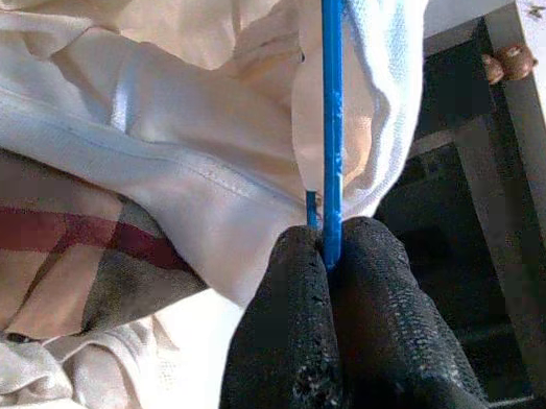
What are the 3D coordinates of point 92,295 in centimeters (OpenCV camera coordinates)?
(-7.2, 3.6, 17.0)

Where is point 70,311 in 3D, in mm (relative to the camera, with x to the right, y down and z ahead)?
(-78, 41, 165)

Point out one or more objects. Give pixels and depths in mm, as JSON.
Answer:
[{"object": "blue bar", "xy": [330, 103], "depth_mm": 77}]

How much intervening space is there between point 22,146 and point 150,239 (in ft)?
0.200

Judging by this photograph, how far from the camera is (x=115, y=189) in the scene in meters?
0.171

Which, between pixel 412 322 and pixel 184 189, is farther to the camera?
pixel 184 189

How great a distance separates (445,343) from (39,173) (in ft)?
0.538

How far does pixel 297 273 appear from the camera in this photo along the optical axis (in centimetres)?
7.2

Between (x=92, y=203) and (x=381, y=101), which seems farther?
(x=92, y=203)

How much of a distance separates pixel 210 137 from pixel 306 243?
0.095 m

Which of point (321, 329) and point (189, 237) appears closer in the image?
point (321, 329)

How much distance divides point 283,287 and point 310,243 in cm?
1.5

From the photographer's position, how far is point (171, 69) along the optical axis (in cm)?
17.5

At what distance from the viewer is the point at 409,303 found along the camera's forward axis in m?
0.066

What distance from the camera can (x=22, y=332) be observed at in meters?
0.153

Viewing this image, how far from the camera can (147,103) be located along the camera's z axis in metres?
0.172

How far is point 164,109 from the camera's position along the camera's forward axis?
17.0 cm

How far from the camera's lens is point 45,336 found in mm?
159
